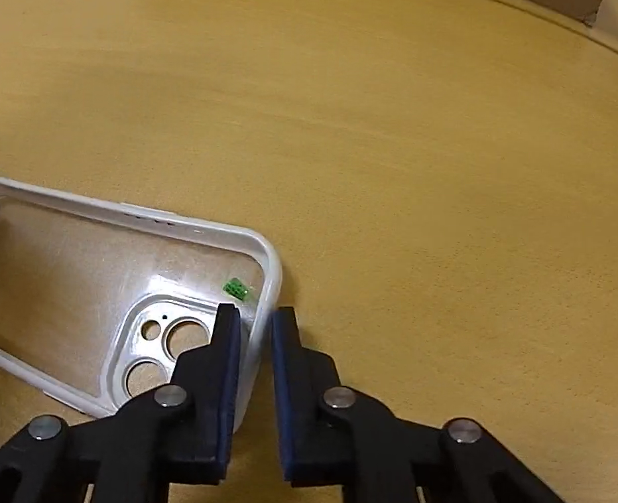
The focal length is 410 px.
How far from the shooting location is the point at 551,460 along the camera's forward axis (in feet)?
0.386

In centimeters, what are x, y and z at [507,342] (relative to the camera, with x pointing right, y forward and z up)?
(7.5, 13.8, -3.5)

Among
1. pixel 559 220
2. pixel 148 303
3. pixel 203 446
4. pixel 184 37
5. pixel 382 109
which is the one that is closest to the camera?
pixel 203 446

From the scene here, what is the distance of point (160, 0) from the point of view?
0.233 meters

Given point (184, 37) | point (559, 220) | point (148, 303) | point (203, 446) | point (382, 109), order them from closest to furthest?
point (203, 446)
point (148, 303)
point (559, 220)
point (382, 109)
point (184, 37)

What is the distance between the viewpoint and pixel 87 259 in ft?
0.471

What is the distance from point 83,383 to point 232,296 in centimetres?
6.3

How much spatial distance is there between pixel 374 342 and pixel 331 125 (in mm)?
98

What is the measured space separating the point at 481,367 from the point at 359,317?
0.049m

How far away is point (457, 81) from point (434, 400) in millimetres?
160

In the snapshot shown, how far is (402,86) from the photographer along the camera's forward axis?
0.634 ft

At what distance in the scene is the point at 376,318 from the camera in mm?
142

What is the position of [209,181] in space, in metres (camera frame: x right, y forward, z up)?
(-0.041, 0.165, 0.029)

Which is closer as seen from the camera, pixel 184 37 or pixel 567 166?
pixel 567 166

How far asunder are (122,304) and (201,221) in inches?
1.68

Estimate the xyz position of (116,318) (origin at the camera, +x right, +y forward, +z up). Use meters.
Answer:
(-0.068, 0.134, -0.026)

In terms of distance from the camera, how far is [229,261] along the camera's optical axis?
147 mm

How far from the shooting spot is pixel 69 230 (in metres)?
0.148

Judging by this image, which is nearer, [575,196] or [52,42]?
[575,196]

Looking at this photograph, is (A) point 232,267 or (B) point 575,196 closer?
(A) point 232,267

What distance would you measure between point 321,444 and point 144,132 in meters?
0.161

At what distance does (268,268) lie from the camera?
5.45 inches

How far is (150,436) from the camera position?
0.065 meters
